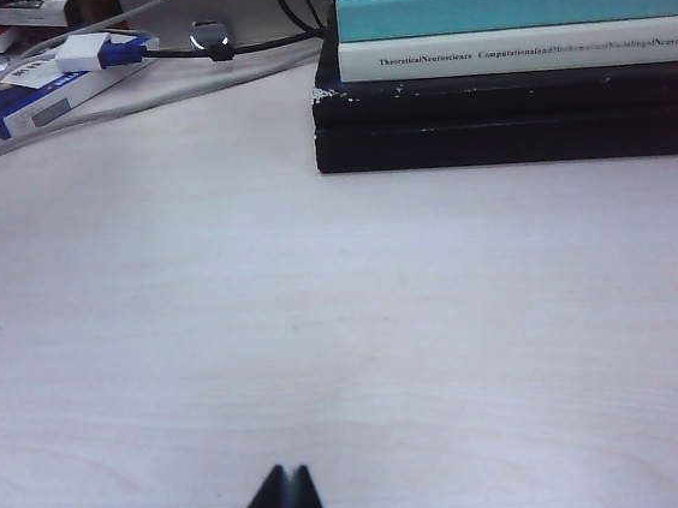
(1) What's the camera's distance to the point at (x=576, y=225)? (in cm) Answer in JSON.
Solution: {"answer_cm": 31.4}
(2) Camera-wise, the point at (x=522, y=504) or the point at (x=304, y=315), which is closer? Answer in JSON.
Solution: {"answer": "point at (x=522, y=504)"}
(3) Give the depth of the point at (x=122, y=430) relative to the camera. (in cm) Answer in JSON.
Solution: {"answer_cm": 23.7}
